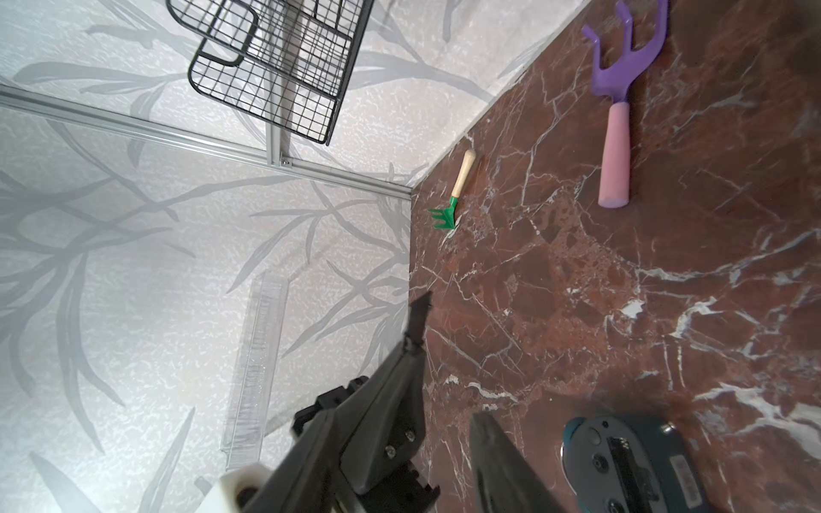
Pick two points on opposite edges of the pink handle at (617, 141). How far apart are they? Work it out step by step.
Physical size: about 10.5 cm
Endpoints: (613, 207), (621, 101)
Size in pixels = sqrt((621 - 613)^2 + (207 - 101)^2) = 106 px
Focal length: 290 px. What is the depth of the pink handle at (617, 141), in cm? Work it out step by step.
Distance = focal length * physical size / size in pixels = 290 * 10.5 / 106 = 28.7 cm
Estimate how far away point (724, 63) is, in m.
0.24
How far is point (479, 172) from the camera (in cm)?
55.0
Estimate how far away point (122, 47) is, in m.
0.51
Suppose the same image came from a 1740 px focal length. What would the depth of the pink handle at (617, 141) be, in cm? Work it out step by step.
Distance = focal length * physical size / size in pixels = 1740 * 10.5 / 106 = 172.4 cm
